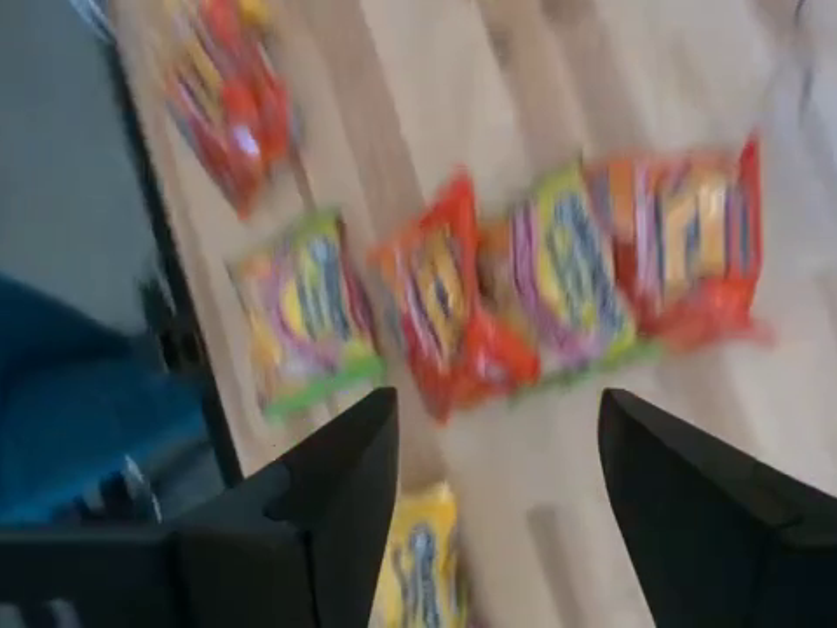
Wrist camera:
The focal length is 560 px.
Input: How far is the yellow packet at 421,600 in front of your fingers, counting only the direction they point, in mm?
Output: 196 mm in the pointing direction.
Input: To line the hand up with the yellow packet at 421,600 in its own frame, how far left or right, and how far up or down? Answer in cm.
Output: Shift 3.1 cm to the left and 26.2 cm down.
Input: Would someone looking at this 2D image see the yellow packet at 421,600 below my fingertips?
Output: Yep.
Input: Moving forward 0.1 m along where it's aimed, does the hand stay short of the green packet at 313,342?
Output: yep
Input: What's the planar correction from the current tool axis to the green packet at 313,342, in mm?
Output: Aligning the claw with the green packet at 313,342 in the gripper frame takes 116 mm to the left and 113 mm down.
